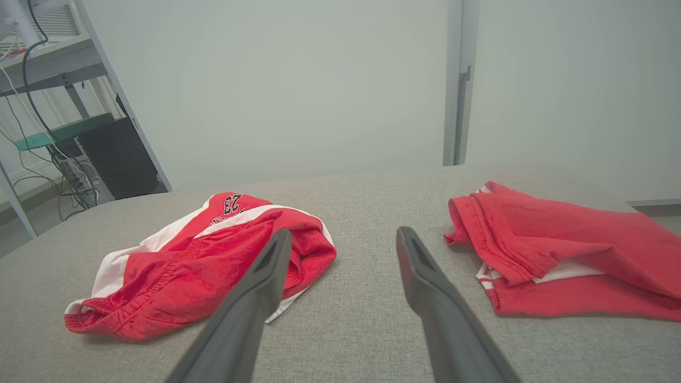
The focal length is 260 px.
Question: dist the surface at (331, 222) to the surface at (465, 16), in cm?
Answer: Around 62.1 cm, point to point.

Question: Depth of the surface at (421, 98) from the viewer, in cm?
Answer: 71.5 cm from the camera.

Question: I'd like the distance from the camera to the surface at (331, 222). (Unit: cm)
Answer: 36.0 cm, roughly.

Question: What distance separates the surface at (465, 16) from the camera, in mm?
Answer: 608 mm from the camera.

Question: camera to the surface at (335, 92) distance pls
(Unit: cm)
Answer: I'd say 73.5 cm.

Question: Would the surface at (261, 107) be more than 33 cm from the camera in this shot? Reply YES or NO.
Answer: YES

